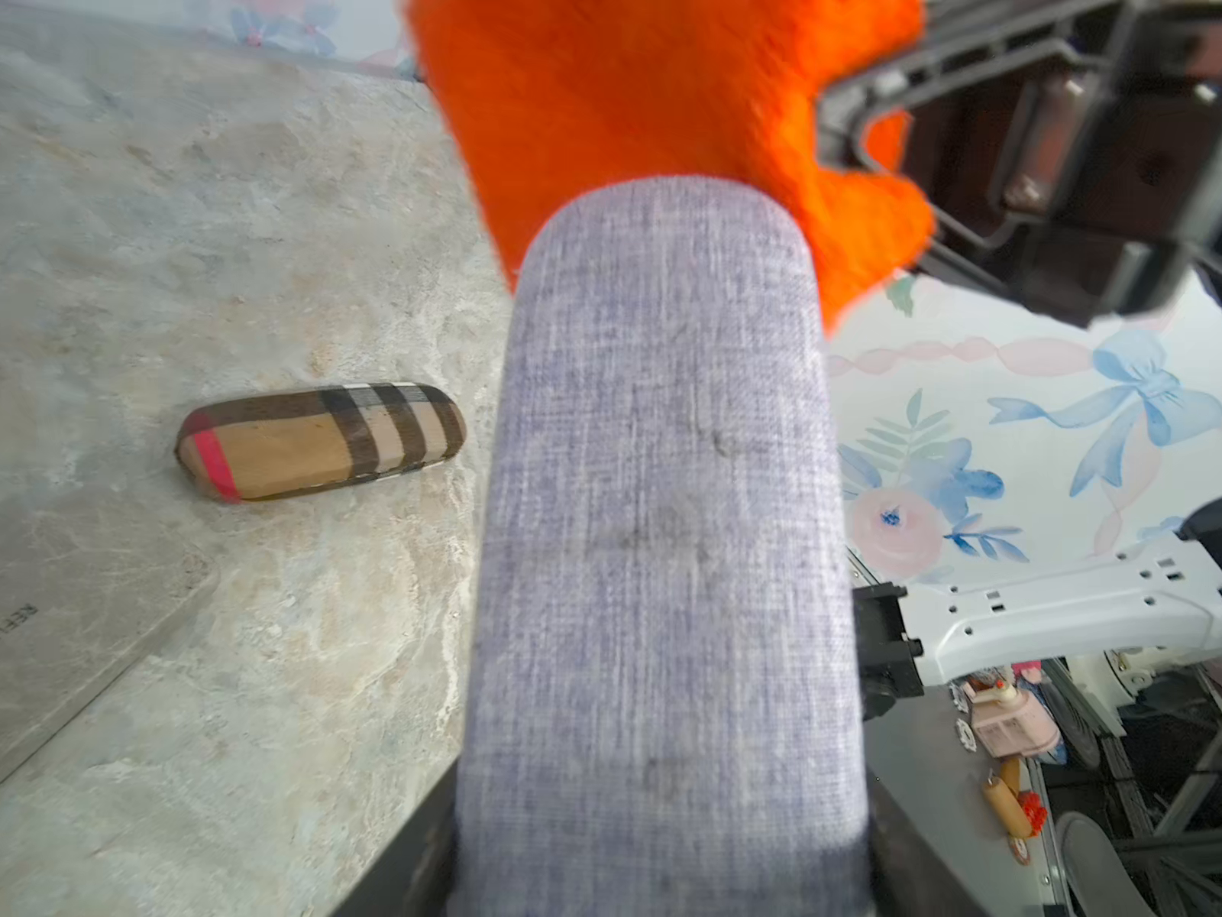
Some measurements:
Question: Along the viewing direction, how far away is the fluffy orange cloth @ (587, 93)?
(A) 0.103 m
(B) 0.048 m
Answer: (A)

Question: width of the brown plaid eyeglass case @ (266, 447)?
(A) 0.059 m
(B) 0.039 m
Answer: (A)

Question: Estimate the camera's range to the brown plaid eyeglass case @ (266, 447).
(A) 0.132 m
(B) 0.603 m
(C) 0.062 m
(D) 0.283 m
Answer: (D)

